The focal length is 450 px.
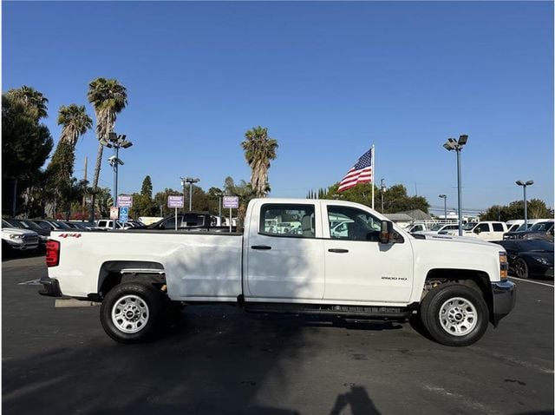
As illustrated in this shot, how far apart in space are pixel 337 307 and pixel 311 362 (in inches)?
38.5

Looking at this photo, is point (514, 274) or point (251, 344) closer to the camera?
point (251, 344)

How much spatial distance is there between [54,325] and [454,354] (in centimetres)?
612

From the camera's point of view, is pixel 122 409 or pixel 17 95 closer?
pixel 122 409

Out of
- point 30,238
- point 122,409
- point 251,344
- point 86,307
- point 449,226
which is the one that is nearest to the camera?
point 122,409

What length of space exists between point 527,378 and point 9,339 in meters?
6.74

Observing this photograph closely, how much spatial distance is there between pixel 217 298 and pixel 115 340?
152 cm

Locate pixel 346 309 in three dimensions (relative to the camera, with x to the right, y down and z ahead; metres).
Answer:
(0.94, 1.40, 6.20)

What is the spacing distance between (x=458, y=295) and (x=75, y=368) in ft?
16.2

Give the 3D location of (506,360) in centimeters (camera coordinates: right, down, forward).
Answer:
(287, 192, 568)

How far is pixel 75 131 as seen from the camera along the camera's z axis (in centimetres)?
4169

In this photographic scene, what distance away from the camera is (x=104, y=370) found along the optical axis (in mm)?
5152

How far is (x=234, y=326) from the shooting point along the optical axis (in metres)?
7.39

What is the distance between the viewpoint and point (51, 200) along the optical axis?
3869 centimetres

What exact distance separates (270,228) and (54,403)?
333cm

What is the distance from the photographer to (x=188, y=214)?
1875cm

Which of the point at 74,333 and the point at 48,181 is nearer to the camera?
the point at 74,333

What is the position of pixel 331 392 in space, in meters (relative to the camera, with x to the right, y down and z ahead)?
(0.54, 1.85, 4.53)

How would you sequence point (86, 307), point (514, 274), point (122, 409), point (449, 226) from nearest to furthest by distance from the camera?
point (122, 409), point (86, 307), point (514, 274), point (449, 226)

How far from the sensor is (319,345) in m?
6.24

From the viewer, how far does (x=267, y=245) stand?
6.23m

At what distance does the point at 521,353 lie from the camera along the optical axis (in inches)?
236

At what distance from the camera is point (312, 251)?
6203 mm
